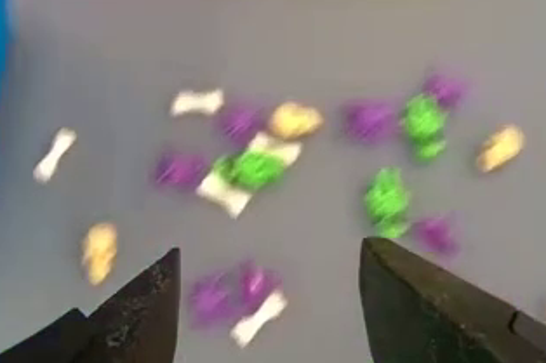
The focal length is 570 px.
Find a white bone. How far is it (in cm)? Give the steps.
Location: (253, 323)
Opposite edges: (235, 340), (283, 295)
Span in the image = √((283 − 235)² + (340 − 295)²) = 66 px
True span ≈ 3.1 cm
Depth = focal length × true span ÷ span in the image = 570 × 3.1 ÷ 66 = 26.8 cm
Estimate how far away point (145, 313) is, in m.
0.07
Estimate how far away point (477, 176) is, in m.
0.30
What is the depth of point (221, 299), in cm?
26.1
